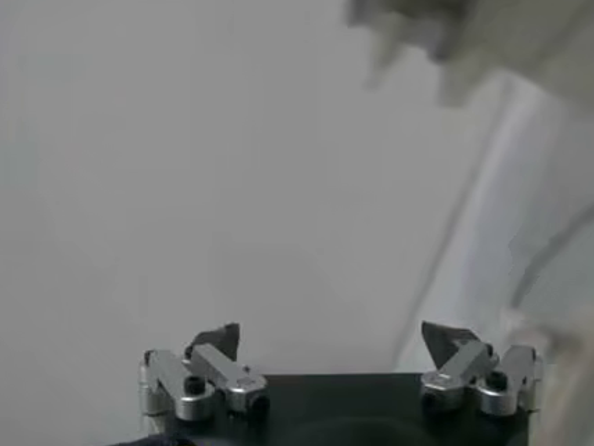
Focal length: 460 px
- more remote of point column 370, row 155 and point column 212, row 413: Point column 370, row 155
- point column 173, row 220 z distance from camera: 29 inches
- point column 288, row 366 distance to camera: 30 inches
